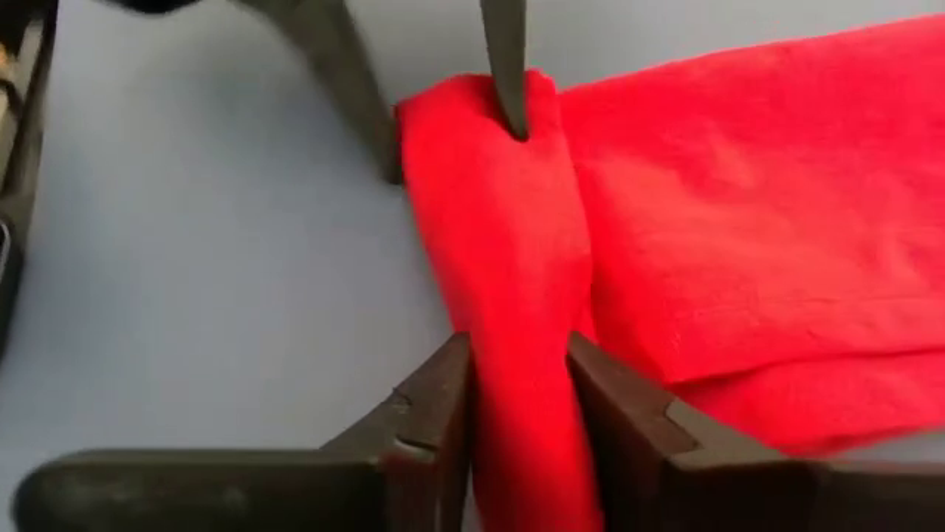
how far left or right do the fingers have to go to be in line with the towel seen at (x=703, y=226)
right: 5.5 centimeters

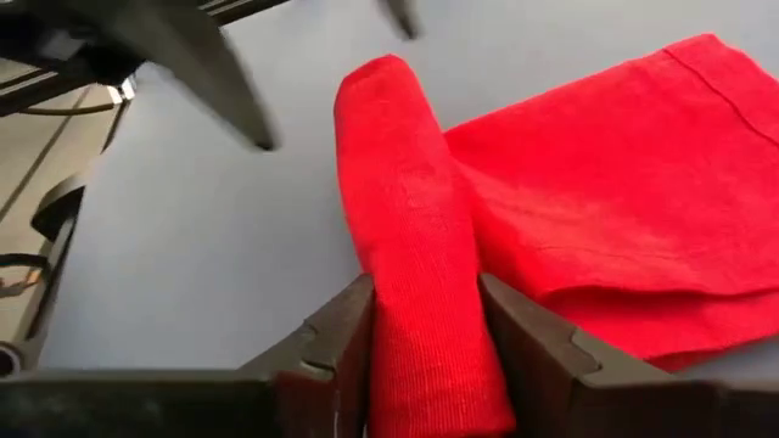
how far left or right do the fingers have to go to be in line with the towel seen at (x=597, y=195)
right: 5.6 centimeters

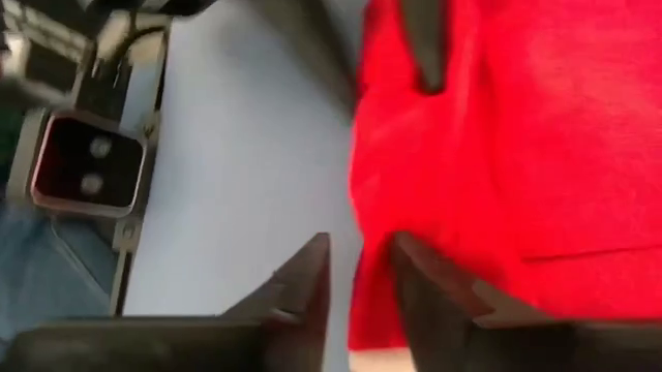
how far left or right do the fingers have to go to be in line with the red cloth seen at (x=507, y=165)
right: 4.6 centimeters

